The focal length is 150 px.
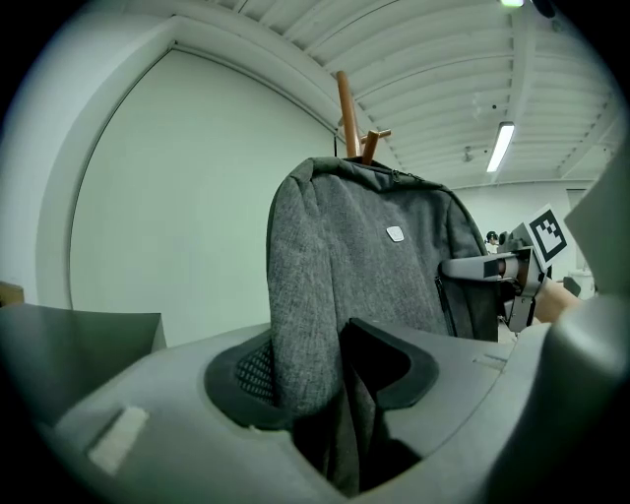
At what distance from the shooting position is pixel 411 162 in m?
2.257

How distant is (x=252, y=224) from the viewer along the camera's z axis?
776 millimetres

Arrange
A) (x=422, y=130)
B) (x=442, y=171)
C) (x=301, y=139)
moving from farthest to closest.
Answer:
(x=442, y=171)
(x=422, y=130)
(x=301, y=139)

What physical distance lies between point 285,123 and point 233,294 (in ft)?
4.152

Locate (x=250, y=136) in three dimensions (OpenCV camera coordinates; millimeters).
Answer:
(-414, -717, 755)

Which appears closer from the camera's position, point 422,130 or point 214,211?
point 214,211

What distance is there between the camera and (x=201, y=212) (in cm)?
58.6

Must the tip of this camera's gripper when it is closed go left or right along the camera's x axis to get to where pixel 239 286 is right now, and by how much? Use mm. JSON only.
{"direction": "left", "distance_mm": 403}

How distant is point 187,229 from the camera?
1.772 ft

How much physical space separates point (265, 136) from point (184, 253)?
872 millimetres

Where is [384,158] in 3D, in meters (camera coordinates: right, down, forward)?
(1.047, -1.407, 1.965)

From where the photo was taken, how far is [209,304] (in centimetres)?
56.6

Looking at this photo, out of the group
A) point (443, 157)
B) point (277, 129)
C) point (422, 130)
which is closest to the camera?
point (277, 129)

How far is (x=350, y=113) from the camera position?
26.1cm

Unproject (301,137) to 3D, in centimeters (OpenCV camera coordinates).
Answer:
(-12.2, -94.2, 106.2)

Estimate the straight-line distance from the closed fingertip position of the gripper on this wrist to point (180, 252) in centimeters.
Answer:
72.7

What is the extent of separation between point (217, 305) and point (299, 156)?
3.741 ft

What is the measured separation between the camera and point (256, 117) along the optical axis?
30.38 inches

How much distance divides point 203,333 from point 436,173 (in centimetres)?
406.8

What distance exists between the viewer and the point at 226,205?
676 mm

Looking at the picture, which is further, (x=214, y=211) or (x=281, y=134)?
(x=281, y=134)

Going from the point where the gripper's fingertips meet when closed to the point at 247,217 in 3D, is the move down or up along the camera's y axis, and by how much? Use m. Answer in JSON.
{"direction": "up", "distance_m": 0.233}

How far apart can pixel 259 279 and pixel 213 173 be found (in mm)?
613

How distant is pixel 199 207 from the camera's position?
1.897ft

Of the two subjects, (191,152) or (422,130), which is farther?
(422,130)

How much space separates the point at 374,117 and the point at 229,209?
204.0 cm

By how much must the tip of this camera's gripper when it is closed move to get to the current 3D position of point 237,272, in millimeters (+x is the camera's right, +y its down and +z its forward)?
(-410, 60, 594)
